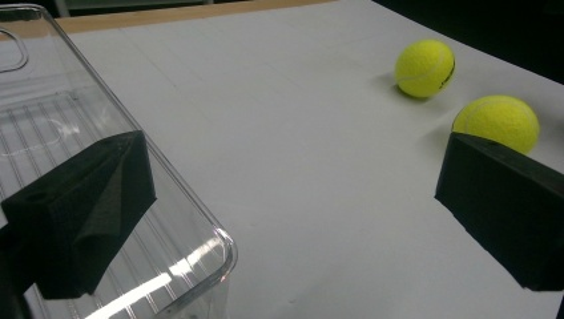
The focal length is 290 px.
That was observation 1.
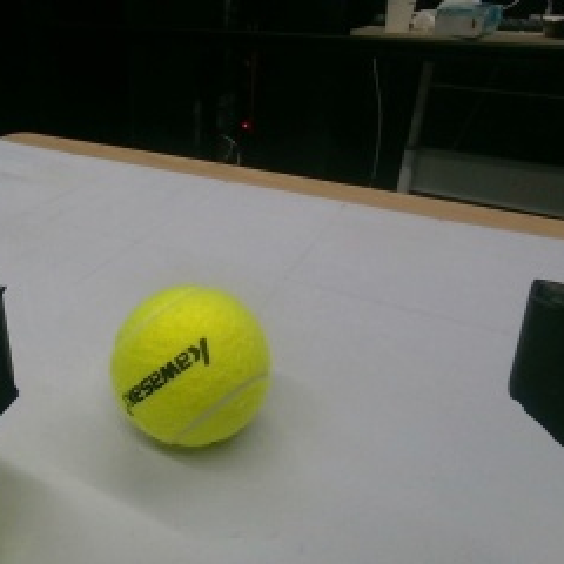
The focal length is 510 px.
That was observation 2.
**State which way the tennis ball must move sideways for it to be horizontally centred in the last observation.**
right

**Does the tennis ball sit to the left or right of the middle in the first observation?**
right

